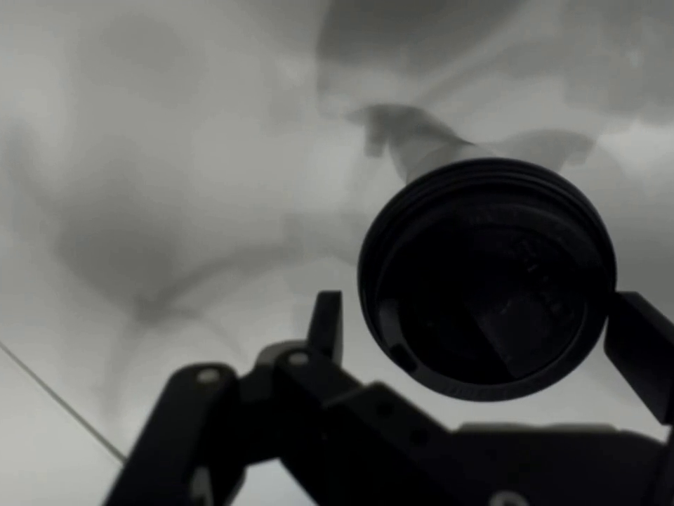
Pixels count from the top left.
<question>How much more distant than the lid at column 485, row 274 is the spot at column 93, row 51?
A: 43 mm
B: 85 mm
C: 168 mm
D: 332 mm</question>
<answer>B</answer>
<question>Say the depth of the spot at column 326, row 261.
A: 261 mm
B: 182 mm</question>
<answer>A</answer>
<question>Depth comparison between the spot at column 127, row 449 and the spot at column 343, row 241: which is farther?
A: the spot at column 127, row 449
B: the spot at column 343, row 241</question>
<answer>A</answer>
